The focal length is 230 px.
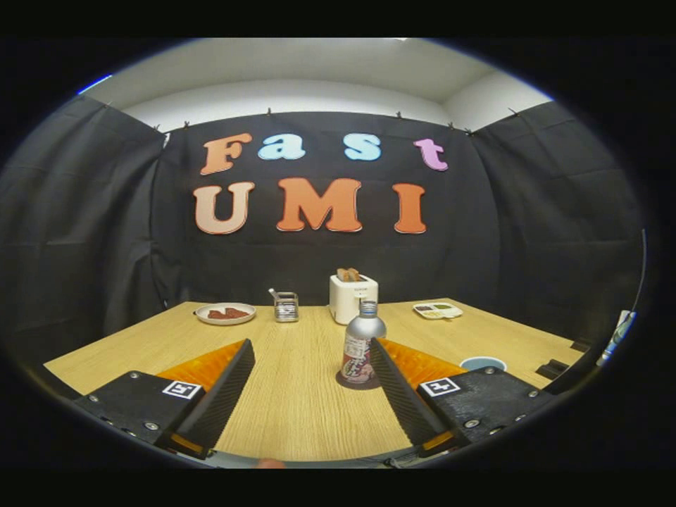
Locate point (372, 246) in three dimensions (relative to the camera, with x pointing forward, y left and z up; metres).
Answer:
(0.857, -0.129, 0.029)

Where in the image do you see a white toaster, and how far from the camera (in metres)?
(353, 297), 0.617 metres

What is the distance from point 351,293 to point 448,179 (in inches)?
28.53

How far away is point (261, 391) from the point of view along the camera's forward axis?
0.925 ft

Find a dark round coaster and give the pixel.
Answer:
(342,382)

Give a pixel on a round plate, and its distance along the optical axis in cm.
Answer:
(226, 313), 64.6 cm

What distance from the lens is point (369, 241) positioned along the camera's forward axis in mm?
856

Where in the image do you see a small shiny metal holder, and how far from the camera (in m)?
[286, 306], 0.641 m

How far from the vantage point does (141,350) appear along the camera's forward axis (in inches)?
13.02

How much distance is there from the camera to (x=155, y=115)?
2.521 ft

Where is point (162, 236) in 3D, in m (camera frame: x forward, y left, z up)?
(0.755, 0.720, 0.089)

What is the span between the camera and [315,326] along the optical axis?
0.626 meters

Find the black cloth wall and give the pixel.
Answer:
(80, 232)

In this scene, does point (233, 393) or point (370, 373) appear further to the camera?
point (370, 373)

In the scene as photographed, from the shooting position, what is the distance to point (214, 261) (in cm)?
80.7

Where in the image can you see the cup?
(482, 364)

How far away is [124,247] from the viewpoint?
0.615 m

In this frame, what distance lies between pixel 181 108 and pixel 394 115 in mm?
1121

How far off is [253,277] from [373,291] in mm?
461

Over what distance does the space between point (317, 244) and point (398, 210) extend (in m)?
0.352

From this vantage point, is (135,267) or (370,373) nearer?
(370,373)

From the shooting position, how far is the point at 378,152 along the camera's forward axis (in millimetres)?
856

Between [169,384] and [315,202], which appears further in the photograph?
[315,202]
